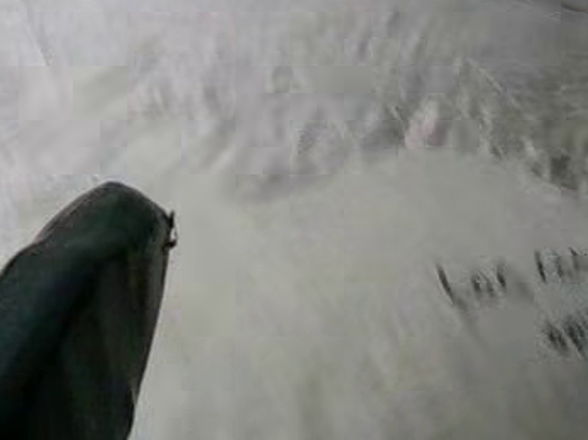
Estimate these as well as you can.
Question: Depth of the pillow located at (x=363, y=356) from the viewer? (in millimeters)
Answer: 335 mm.

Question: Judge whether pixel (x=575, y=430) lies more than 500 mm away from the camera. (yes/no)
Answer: No.

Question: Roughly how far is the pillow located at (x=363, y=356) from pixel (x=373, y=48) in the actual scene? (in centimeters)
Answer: 72.2 cm.

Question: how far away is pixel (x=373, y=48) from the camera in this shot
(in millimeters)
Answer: 980 mm.

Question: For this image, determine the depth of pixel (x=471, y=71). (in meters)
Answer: 0.977 m.

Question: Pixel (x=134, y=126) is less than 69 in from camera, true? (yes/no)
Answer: Yes.

